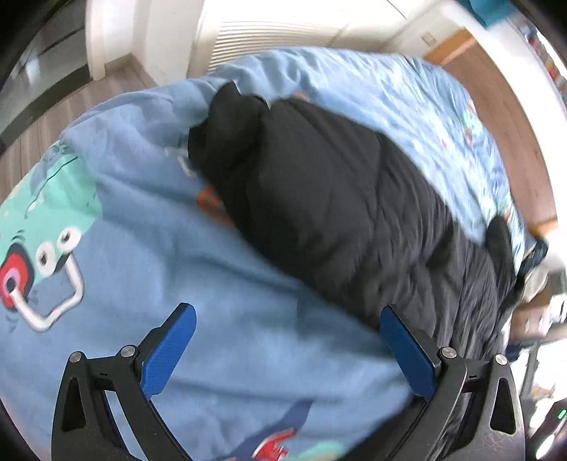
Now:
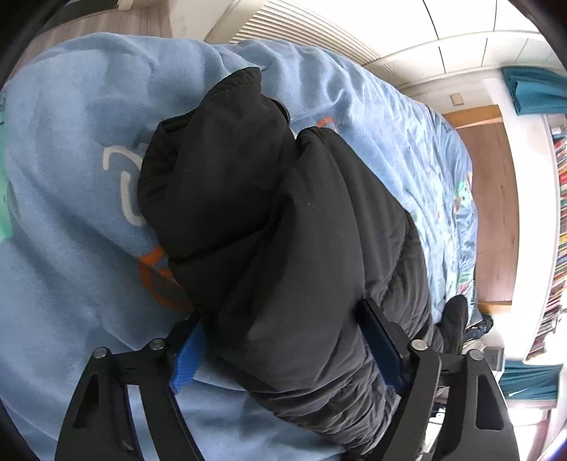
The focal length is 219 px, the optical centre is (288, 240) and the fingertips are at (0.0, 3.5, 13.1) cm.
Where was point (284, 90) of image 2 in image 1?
[257, 86]
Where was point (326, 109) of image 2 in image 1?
[293, 87]
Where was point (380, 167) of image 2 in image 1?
[356, 113]
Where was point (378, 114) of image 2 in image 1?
[340, 76]
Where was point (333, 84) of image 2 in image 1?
[291, 69]
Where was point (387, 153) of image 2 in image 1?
[361, 102]
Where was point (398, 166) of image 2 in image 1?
[377, 109]
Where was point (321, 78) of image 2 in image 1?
[280, 69]
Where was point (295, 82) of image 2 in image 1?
[263, 78]
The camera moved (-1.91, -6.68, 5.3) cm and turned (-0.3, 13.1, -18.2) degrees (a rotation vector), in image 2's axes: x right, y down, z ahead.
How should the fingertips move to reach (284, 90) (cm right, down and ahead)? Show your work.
Match in image 1: (257, 86)
Lens distortion: too large to triangulate
Estimated depth ≈ 14.0 cm
Right of the camera ≈ -0.3 cm
Down from the camera ≈ -11.6 cm
From the fingertips = (right, down, depth) − fingertips = (-0.3, -11.6, 14.0) − (0.0, 3.5, 13.1) = (-0.3, -15.1, 0.9) cm
Between the fingers? no
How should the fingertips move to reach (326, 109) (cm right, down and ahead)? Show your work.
Match in image 1: (293, 87)
Lens distortion: too large to triangulate
Estimated depth ≈ 16.7 cm
Right of the camera ≈ 3.4 cm
Down from the camera ≈ -11.6 cm
From the fingertips = (right, down, depth) − fingertips = (3.4, -11.6, 16.7) − (0.0, 3.5, 13.1) = (3.4, -15.1, 3.6) cm
Between the fingers? no
